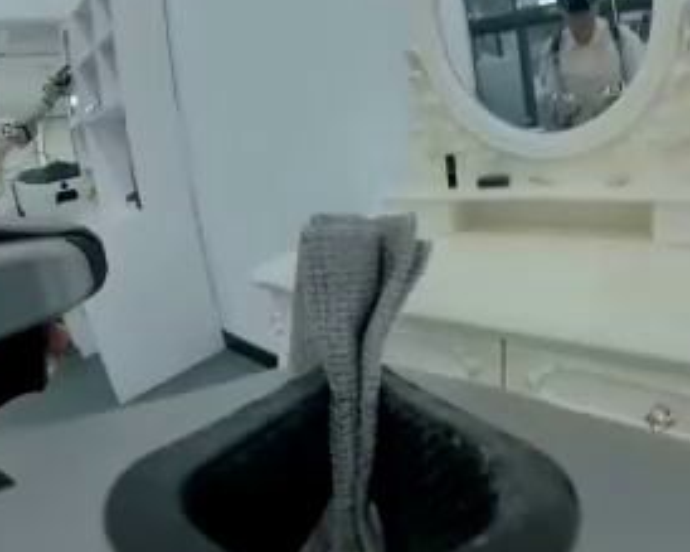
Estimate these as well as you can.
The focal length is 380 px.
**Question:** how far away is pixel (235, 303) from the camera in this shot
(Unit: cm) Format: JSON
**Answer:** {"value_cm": 173.1}

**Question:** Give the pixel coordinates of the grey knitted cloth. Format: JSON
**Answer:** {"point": [361, 321]}

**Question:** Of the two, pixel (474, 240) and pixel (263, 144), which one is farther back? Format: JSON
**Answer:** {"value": "pixel (263, 144)"}

